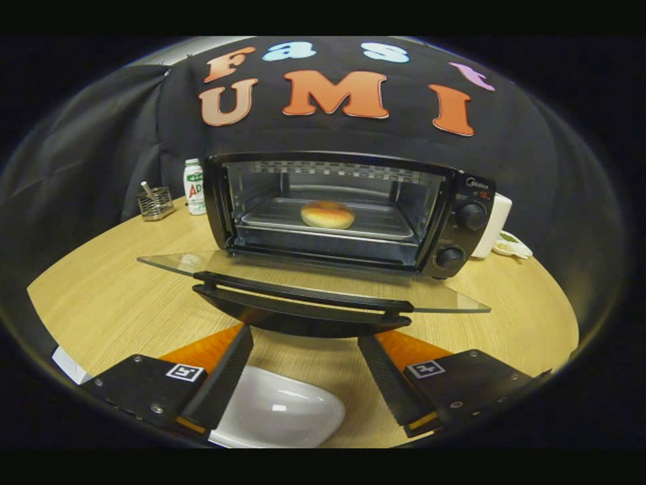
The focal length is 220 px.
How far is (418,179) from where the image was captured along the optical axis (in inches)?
9.81

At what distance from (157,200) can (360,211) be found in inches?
22.38

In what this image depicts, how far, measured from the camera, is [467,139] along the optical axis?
577 mm

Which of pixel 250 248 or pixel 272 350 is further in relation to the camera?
pixel 250 248

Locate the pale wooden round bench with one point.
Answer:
[96,296]

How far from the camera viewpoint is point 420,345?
0.105m

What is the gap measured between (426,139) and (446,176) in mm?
578

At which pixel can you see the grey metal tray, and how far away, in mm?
[271,217], 338 mm

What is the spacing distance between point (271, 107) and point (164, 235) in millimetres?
657

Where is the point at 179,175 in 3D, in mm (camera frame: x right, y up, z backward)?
(-743, 413, -900)

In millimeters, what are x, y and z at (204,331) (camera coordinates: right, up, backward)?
(-132, -116, -199)

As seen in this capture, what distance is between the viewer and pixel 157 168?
0.818 meters

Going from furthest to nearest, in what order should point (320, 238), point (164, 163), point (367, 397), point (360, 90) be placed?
point (164, 163), point (360, 90), point (320, 238), point (367, 397)

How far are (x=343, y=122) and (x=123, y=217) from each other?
1113 millimetres

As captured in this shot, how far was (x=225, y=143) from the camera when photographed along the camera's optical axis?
77.8 centimetres

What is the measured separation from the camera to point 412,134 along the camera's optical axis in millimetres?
629

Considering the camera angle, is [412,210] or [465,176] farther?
[412,210]

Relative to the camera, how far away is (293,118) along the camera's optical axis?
2.226 feet

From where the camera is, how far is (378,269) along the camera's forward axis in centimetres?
29.8
